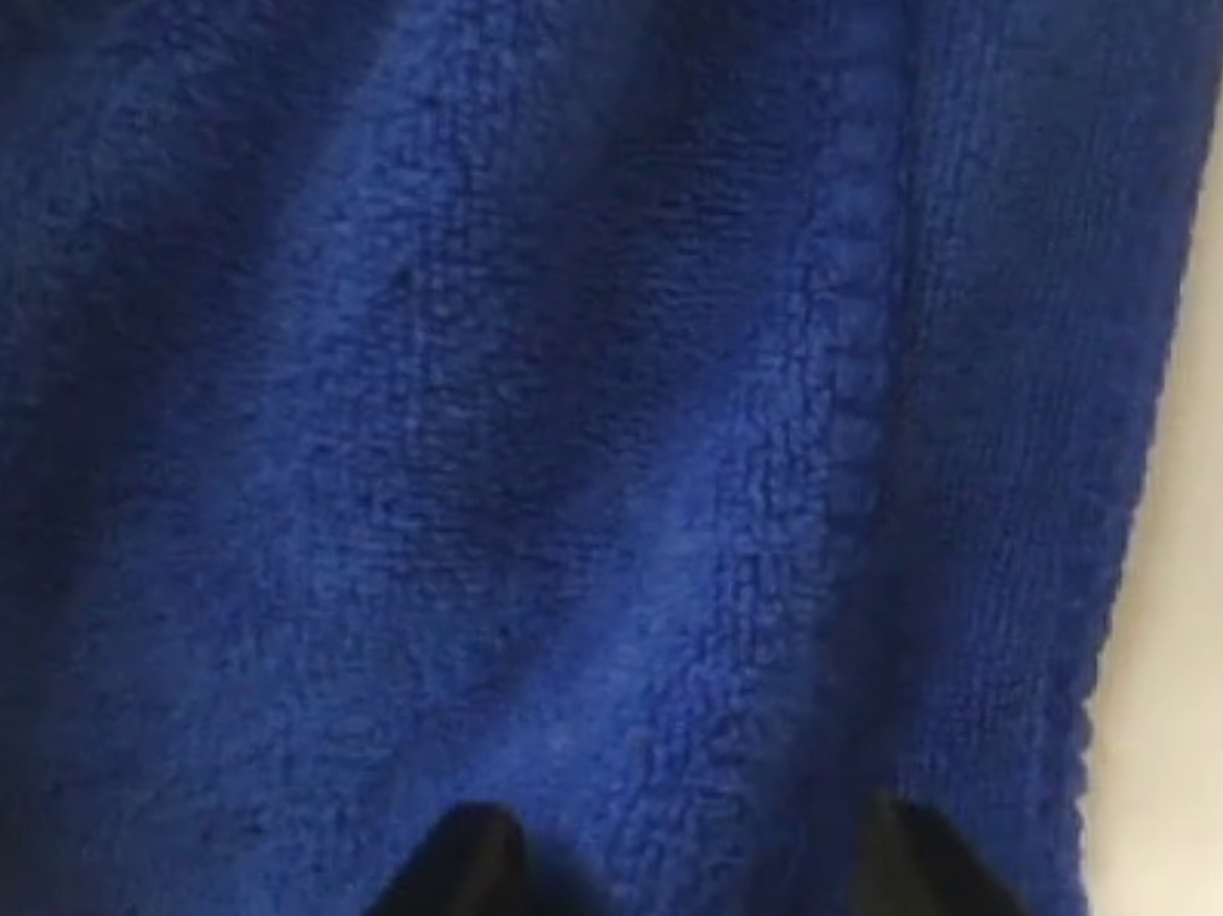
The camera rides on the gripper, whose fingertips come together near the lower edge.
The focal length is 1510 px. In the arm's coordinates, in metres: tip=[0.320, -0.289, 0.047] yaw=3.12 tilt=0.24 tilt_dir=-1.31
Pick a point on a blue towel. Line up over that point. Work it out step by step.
Blue towel: at (354, 333)
Spot straight below the gripper: (689, 912)
Error right in the image ≈ -0.028 m
Error up in the image ≈ 0.045 m
Image right, in the arm's axes = (cos(yaw), sin(yaw)) = (cos(3.12), sin(3.12)) = (-1.000, 0.022)
Image up, in the arm's axes = (-sin(yaw), cos(yaw)) = (-0.022, -1.000)
Move = error right * image right + error up * image up = -0.028 * (-1.000, 0.022) + 0.045 * (-0.022, -1.000) = (0.027, -0.046) m
New position = tip + move = (0.320, -0.289) + (0.027, -0.046) = (0.347, -0.335) m
Distance to move = sqrt(0.027^2 + (-0.046)^2) = 0.053 m
Lined up before the move (within 0.02 m)? 0.053 >= 0.02, so no
